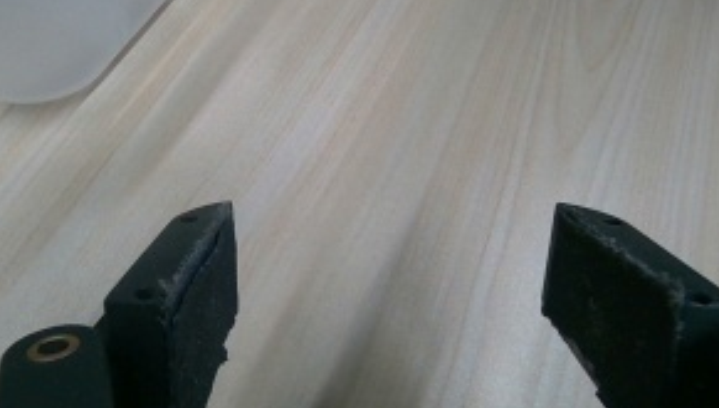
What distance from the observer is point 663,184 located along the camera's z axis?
177mm

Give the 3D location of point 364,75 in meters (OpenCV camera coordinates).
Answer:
(0.001, -0.042, 0.174)

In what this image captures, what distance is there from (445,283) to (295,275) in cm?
4.1

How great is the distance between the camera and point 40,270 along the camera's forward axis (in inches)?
5.07

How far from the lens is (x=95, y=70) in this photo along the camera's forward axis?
145mm

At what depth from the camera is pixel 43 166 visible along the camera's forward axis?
0.461 ft

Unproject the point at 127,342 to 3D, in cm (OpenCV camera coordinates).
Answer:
(-2.9, 1.7, 6.7)

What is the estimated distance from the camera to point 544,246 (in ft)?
0.521

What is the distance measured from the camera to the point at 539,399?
0.453 feet

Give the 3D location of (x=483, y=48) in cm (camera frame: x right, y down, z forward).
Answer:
(4.3, -5.5, 19.0)

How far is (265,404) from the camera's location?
4.93 inches

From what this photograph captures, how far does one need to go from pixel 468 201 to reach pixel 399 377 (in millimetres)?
56

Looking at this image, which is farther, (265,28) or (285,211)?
(265,28)

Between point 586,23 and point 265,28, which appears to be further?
point 586,23

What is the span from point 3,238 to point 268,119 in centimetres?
7.6

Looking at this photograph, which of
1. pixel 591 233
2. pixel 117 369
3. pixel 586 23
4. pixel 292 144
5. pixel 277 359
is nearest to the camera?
pixel 117 369

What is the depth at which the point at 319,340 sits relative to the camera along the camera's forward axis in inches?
5.30

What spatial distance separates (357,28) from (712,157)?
0.427 ft

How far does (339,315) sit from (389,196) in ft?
0.126

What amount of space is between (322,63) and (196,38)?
40 mm

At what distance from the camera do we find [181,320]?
2.76 inches

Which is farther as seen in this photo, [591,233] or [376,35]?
[376,35]

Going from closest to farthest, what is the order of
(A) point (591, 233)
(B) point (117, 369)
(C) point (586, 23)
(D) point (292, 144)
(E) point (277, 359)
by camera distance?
(B) point (117, 369), (A) point (591, 233), (E) point (277, 359), (D) point (292, 144), (C) point (586, 23)
